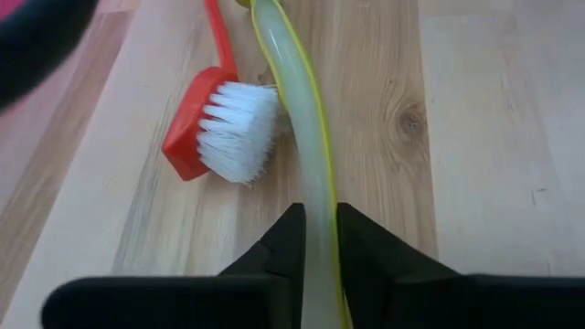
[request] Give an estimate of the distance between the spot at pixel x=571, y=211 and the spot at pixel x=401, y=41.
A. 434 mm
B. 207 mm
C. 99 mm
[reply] C
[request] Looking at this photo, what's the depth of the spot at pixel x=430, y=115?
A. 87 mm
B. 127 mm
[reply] B
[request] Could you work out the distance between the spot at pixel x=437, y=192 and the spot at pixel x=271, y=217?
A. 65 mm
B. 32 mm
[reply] A
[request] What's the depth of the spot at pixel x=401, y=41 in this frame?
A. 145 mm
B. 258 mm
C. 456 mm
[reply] A
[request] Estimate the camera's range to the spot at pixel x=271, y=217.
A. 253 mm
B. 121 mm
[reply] B
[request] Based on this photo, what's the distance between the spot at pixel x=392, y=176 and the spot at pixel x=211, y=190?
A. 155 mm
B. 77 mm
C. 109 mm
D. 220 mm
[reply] B
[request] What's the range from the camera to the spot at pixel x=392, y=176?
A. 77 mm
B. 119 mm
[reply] B
